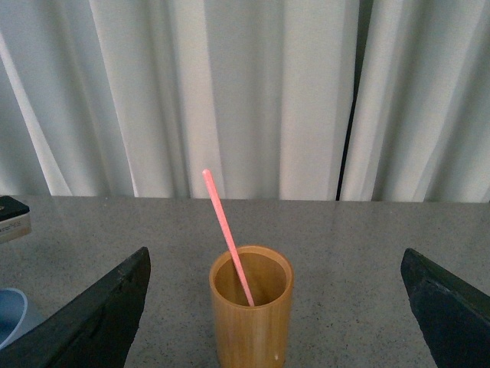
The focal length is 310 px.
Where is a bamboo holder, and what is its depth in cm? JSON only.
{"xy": [252, 314], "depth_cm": 26.0}
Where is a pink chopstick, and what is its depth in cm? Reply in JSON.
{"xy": [227, 230], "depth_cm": 30.8}
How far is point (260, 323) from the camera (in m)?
0.267
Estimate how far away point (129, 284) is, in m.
0.084
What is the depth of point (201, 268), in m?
0.478
